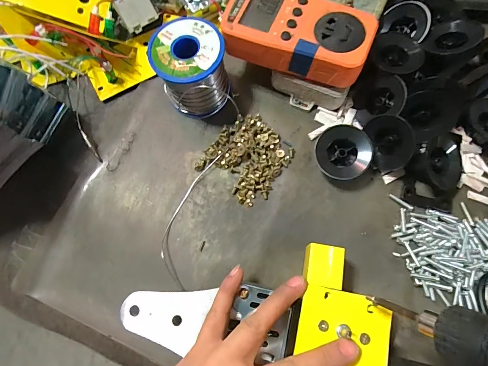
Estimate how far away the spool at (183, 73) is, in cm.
28.5
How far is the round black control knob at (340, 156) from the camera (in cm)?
27.7
